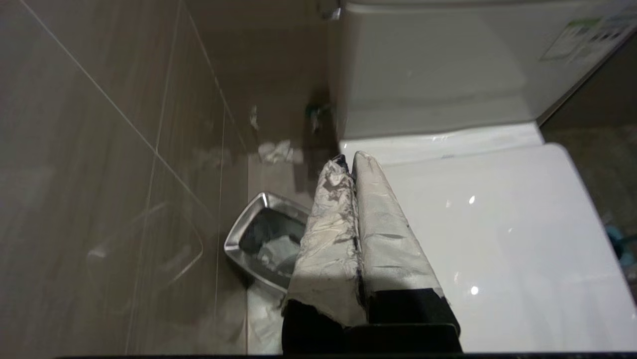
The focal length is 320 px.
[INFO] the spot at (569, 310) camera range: 0.482 meters.
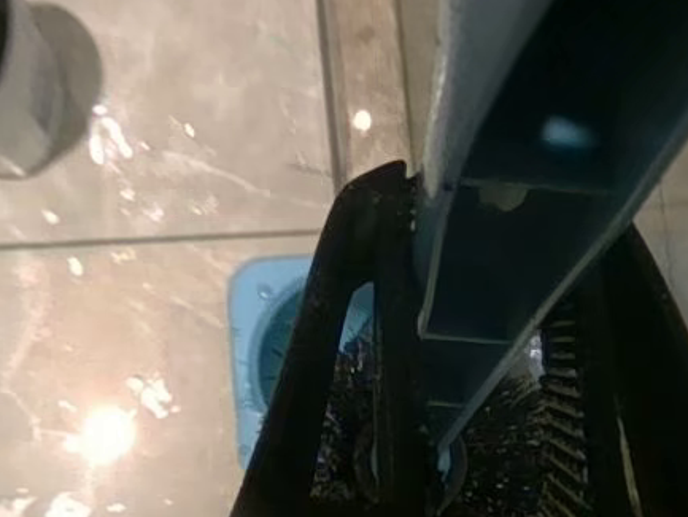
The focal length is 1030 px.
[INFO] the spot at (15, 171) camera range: 0.610 meters.
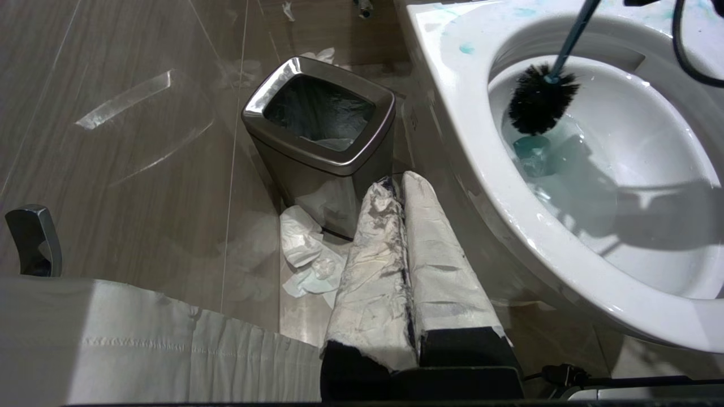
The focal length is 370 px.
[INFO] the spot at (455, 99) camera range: 0.445 meters.
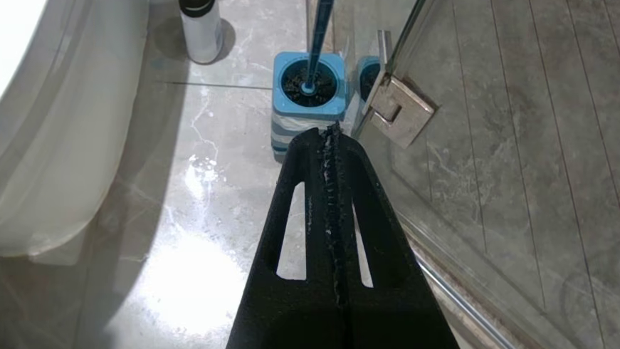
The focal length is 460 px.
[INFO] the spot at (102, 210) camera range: 0.705 meters.
